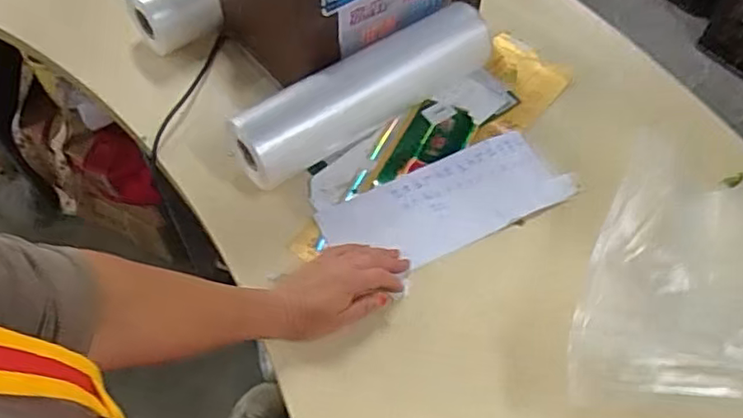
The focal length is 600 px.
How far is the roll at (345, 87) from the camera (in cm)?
76.7
